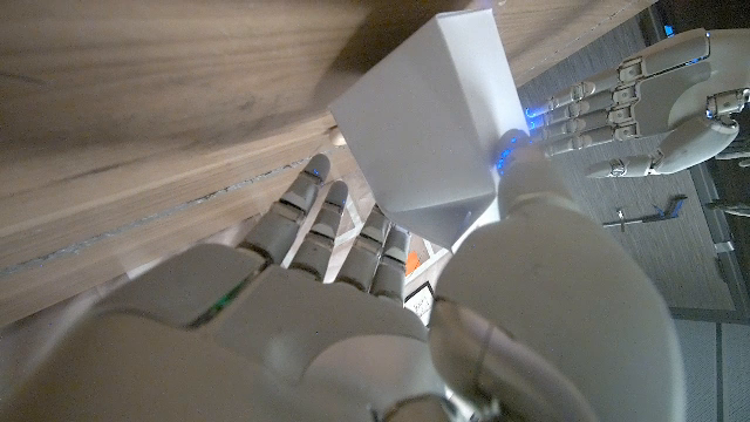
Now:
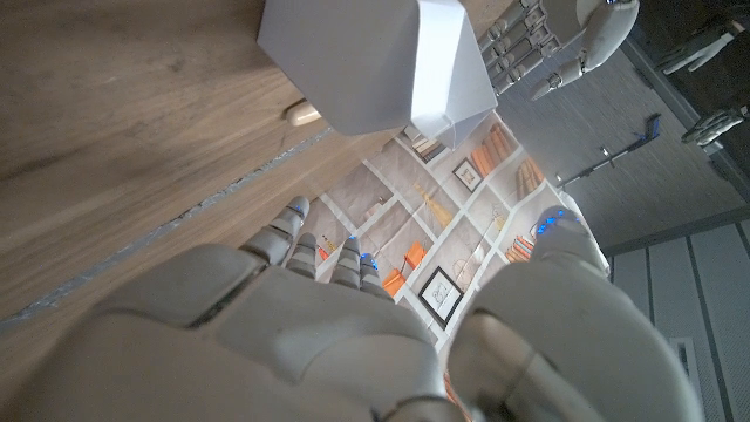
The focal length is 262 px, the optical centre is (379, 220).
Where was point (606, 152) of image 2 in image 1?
[621, 215]
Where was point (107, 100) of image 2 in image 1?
[175, 129]
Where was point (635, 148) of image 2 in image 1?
[650, 220]
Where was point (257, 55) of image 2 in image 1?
[320, 95]
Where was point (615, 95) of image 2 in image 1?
hidden
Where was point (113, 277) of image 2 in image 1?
[131, 233]
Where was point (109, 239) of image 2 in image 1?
[138, 211]
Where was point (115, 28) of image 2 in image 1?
[202, 85]
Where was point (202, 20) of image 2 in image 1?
[281, 76]
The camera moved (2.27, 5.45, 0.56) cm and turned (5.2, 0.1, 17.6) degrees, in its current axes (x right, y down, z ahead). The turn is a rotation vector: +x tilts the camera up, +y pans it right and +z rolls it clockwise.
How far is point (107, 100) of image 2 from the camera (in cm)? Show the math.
Same point in image 1: (175, 129)
Lens distortion: small, but non-square pixels can throw off triangulation
Depth ≈ 12.3 cm
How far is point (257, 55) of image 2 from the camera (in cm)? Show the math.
Same point in image 1: (320, 95)
Lens distortion: small, but non-square pixels can throw off triangulation
Depth ≈ 17.1 cm
